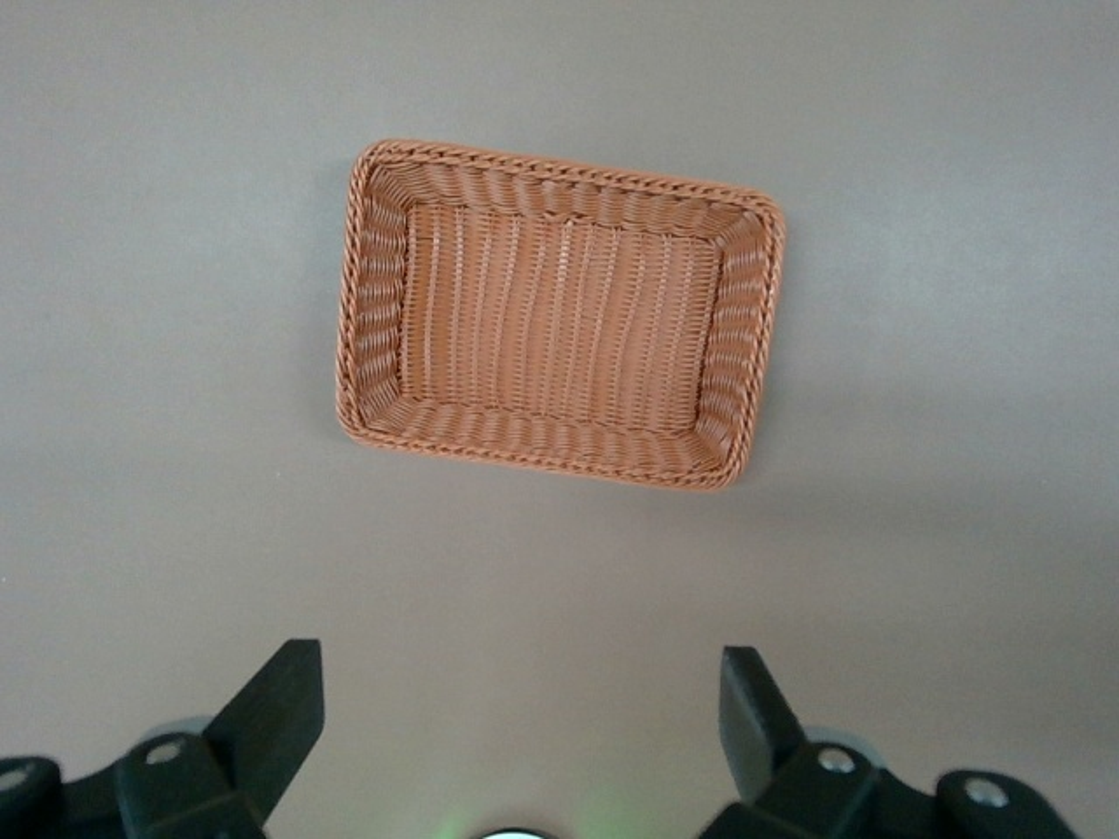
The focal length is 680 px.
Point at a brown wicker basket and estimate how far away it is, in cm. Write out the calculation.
Pixel: (368, 313)
Opposite edges: (341, 285), (767, 346)
Size in pixels = √((767 − 341)² + (346 − 285)²) = 430 px
True size ≈ 34.4 cm
Depth = focal length × true size / size in pixels = 680 × 34.4 / 430 = 54.4 cm
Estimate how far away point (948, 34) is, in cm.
55.8
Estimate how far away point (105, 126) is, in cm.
57.3
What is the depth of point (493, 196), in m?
0.563
